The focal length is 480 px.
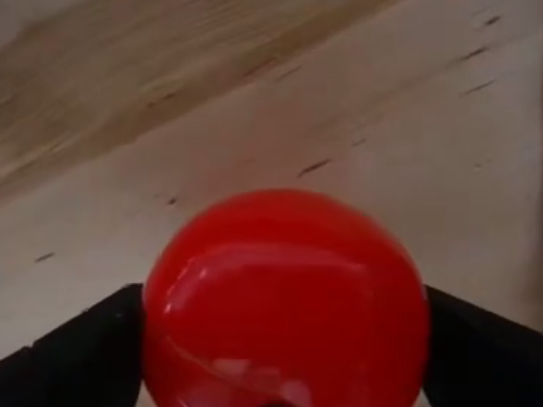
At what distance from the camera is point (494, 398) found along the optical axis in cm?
7.8

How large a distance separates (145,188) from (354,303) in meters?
0.067

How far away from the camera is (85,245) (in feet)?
0.426

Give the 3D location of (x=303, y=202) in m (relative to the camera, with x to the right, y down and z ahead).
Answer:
(0.006, 0.000, 0.088)

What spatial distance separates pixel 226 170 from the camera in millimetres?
122

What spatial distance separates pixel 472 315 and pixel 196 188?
7.0 cm

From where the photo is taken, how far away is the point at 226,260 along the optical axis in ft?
0.259

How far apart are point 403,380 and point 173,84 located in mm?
81

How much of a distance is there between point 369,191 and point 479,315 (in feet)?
0.142

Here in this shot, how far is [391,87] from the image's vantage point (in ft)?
0.376

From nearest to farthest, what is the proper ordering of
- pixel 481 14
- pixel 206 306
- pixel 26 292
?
1. pixel 206 306
2. pixel 481 14
3. pixel 26 292

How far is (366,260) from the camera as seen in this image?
0.081 m

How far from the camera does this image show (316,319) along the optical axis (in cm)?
7.9

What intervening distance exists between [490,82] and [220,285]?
0.258 feet

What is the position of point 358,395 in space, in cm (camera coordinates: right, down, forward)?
(1.5, 3.3, 8.1)

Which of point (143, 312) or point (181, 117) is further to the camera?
point (181, 117)

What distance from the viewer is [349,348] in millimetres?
80

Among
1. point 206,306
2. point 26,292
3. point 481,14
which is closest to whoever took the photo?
point 206,306

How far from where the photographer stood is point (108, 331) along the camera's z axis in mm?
79

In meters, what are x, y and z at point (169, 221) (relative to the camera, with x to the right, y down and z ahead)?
(-0.027, 0.005, 0.127)

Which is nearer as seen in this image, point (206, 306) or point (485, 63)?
point (206, 306)

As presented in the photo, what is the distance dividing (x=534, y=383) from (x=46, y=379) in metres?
0.067
